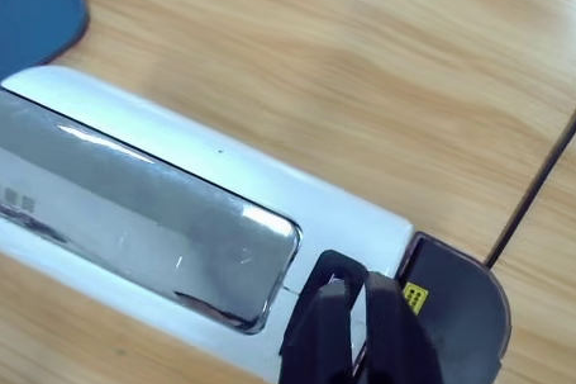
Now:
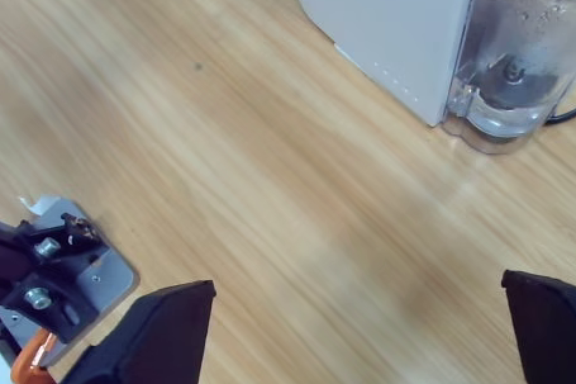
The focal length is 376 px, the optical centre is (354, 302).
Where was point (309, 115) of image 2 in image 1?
[239, 370]
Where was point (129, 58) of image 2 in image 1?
[57, 362]
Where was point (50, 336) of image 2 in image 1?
out of view
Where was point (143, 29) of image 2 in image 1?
[54, 329]
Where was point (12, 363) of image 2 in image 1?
out of view
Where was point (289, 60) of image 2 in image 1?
hidden
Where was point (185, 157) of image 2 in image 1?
out of view
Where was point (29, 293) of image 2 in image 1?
out of view
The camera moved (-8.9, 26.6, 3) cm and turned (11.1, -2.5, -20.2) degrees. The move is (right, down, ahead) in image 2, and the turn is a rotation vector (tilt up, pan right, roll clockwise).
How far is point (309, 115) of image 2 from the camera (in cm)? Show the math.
Match in image 1: (239, 370)
Lens distortion: small
Without the rotation = (239, 370) rotated by (-11.1, 2.5, 20.2) degrees = (222, 402)
Disparity in y = 402 − 115 = 287 px
Pixels from centre = 402 − 302 = 100 px
Depth = (focal length × move down − pixels from centre × move ahead) ÷ disparity = (376 × 26.6 − 100 × 3) ÷ 287 = (10001.6 − 300) ÷ 287 = 9701.6 ÷ 287 = 33.8 cm
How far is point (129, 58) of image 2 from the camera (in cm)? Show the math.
Match in image 1: (57, 362)
Lens distortion: small
Without the rotation = (57, 362) rotated by (-11.1, 2.5, 20.2) degrees = (61, 330)
Disparity in y = 330 − 58 = 272 px
Pixels from centre = 330 − 302 = 28 px
Depth = (focal length × move down − pixels from centre × move ahead) ÷ disparity = (376 × 26.6 − 28 × 3) ÷ 272 = (10001.6 − 84) ÷ 272 = 9917.6 ÷ 272 = 36.5 cm
